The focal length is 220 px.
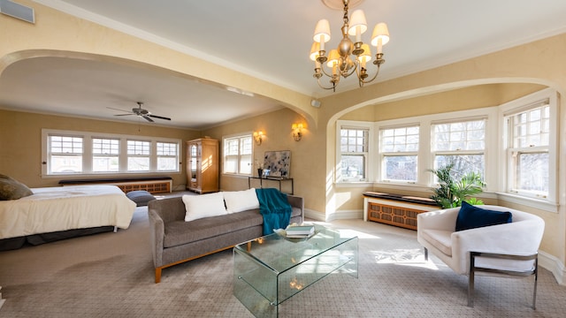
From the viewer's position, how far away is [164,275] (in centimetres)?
238

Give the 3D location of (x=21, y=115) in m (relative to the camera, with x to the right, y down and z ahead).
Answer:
(-7.10, -1.19, 5.90)

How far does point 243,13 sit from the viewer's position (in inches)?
82.9

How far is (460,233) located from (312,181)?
2919 millimetres

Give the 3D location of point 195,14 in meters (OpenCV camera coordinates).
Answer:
(-0.85, -1.41, 2.12)

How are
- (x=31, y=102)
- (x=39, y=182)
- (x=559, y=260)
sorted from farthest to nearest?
(x=39, y=182) > (x=31, y=102) > (x=559, y=260)

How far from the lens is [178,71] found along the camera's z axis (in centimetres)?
268

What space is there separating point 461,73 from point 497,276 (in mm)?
2392

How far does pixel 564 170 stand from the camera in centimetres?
229

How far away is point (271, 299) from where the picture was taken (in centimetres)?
181

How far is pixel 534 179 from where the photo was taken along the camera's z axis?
2.96 metres

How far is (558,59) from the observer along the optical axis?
2.26m

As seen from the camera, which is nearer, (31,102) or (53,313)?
(53,313)

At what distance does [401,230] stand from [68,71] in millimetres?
6233

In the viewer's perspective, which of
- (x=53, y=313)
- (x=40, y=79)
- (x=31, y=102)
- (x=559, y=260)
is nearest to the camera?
(x=53, y=313)

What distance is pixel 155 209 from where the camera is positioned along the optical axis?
2.76m

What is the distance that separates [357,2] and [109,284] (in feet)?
11.8

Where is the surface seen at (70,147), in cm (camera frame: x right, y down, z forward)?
(-650, -34, 663)

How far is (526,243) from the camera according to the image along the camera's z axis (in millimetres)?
1971

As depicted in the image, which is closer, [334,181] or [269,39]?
[269,39]

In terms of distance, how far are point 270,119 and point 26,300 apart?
16.3 feet

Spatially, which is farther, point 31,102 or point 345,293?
point 31,102

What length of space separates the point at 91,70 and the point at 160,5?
230cm
